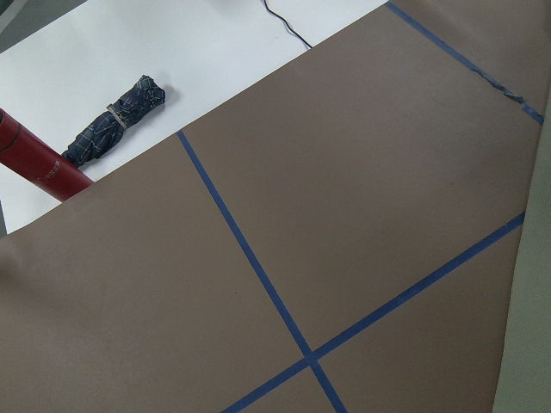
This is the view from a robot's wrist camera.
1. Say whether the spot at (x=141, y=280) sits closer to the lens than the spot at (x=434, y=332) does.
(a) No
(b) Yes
(a) No
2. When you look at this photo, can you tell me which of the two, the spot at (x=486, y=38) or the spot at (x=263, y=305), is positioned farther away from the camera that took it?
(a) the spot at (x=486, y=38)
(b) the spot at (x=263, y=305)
(a) the spot at (x=486, y=38)
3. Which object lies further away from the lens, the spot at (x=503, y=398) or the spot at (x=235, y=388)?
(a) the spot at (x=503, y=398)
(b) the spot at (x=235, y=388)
(b) the spot at (x=235, y=388)
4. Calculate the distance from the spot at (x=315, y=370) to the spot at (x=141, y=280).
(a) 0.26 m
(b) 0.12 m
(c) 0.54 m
(a) 0.26 m
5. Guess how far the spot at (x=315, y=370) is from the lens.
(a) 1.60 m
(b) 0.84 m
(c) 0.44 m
(c) 0.44 m
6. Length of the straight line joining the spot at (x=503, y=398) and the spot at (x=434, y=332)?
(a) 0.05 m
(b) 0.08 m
(b) 0.08 m
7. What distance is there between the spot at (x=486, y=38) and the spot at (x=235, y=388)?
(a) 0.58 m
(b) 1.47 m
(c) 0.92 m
(a) 0.58 m
